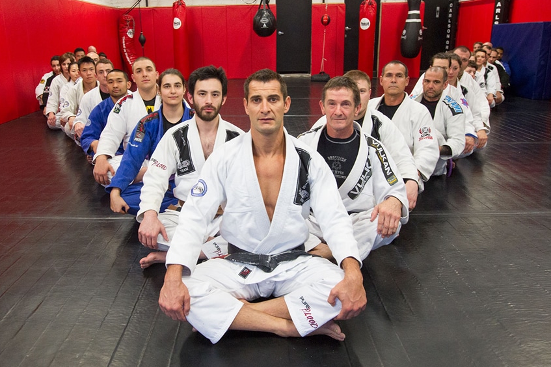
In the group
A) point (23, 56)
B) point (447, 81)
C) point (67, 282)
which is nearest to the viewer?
point (67, 282)

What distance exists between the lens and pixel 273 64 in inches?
515

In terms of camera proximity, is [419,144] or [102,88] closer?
[419,144]

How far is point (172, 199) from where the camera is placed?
310cm

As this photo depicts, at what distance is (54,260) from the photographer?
8.61 feet

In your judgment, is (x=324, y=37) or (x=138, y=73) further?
(x=324, y=37)

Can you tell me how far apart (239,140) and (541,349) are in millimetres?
1500

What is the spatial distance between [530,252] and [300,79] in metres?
10.6

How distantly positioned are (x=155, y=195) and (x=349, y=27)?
11.9 metres

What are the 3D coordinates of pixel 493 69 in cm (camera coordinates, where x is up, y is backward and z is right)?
(188, -768, 362)

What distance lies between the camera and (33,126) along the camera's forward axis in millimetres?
6657

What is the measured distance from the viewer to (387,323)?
203 cm

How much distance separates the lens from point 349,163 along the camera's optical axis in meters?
2.59

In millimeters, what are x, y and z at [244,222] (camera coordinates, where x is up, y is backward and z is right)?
(-169, -2015, -137)

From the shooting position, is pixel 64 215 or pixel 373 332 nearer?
pixel 373 332

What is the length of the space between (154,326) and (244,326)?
424mm

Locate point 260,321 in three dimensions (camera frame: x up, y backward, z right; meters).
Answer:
(-0.57, -1.89, -0.06)

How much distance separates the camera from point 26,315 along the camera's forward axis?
2.08 metres

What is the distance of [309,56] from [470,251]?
11.4 metres

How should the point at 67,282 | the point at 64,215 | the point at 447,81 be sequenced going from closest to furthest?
the point at 67,282, the point at 64,215, the point at 447,81

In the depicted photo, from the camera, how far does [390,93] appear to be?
3586mm

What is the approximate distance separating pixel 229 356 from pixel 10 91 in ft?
23.1

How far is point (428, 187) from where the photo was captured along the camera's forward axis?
3.99 meters
